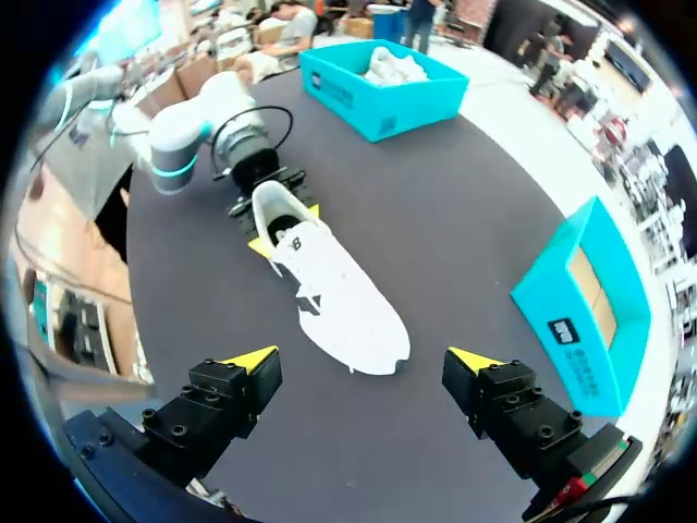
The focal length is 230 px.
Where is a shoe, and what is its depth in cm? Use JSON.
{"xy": [350, 320], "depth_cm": 25.2}
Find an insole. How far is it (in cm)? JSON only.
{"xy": [284, 222], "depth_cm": 32.2}
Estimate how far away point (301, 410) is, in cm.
27.5
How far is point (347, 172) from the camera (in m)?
0.412
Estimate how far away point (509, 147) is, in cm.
164.6
